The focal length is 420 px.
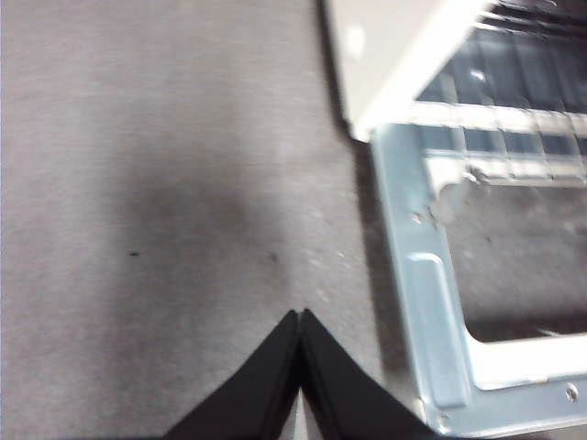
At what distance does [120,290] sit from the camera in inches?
8.45

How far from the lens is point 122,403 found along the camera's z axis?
198 millimetres

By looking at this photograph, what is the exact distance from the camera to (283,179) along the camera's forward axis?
10.23 inches

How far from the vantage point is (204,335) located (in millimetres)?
217

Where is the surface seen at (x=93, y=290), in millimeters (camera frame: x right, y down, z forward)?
(-105, 35, 211)

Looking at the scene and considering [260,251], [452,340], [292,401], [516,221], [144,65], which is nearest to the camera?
[292,401]

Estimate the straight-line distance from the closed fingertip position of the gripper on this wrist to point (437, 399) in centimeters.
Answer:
10.7

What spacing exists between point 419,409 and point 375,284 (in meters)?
0.076

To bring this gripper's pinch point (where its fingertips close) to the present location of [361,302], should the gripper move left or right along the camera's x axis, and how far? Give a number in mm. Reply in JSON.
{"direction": "right", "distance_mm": 35}

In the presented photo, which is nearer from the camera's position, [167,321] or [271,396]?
[271,396]

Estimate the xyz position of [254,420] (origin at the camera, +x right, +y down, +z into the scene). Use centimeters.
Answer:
(-0.8, 3.4, 7.1)

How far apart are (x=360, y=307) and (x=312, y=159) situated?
98 millimetres

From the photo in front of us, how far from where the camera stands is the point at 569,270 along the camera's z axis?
0.957 feet

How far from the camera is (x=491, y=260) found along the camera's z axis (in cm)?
27.8

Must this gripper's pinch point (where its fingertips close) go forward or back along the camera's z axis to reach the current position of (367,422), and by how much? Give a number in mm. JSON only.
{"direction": "back", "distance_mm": 56}

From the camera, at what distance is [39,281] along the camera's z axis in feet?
0.677

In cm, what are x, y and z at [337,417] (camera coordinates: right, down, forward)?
(0.6, 3.3, 7.0)

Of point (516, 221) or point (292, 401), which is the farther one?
point (516, 221)

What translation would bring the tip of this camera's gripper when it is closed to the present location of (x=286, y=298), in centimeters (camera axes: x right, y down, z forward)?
(-0.9, 1.4, 11.2)

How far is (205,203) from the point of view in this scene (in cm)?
24.1

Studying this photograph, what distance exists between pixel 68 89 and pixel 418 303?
0.230 metres

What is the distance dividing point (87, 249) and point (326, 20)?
231 millimetres

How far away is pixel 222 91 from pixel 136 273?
0.420 ft

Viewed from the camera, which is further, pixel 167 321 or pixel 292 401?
pixel 167 321

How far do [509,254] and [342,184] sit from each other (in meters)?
0.124

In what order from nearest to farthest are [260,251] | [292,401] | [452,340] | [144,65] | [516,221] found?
[292,401] < [452,340] < [260,251] < [144,65] < [516,221]

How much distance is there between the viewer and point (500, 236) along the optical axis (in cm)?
28.7
